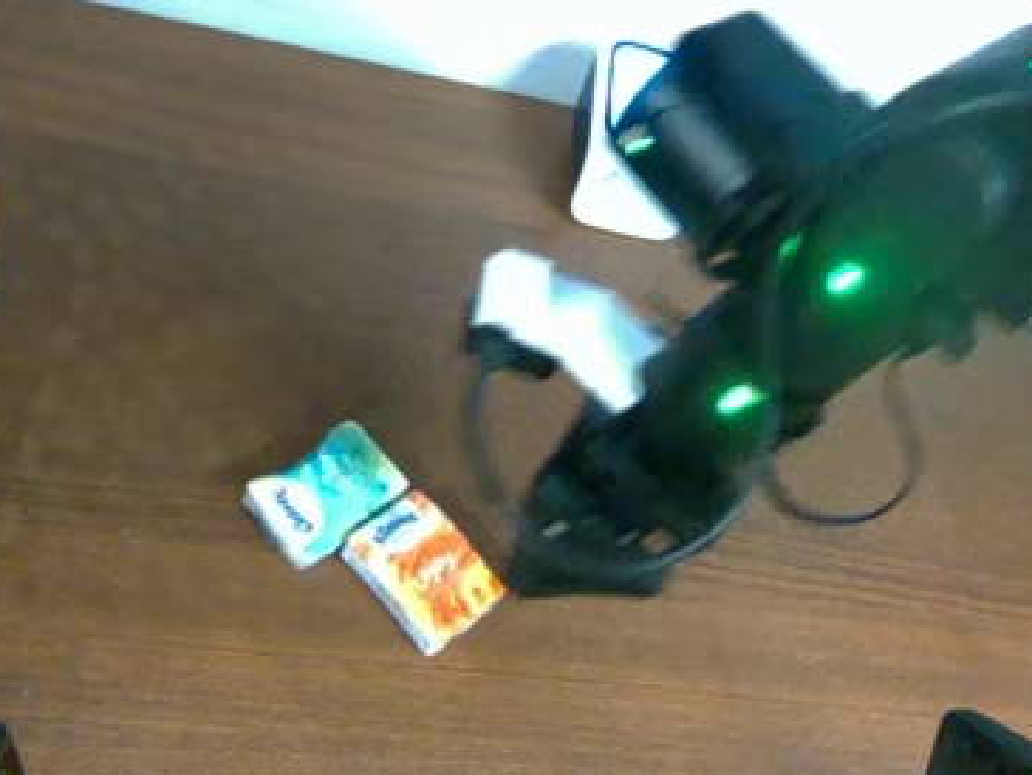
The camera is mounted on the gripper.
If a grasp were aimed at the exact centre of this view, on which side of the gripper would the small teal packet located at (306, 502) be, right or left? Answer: left
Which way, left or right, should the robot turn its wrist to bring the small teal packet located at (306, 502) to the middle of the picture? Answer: left
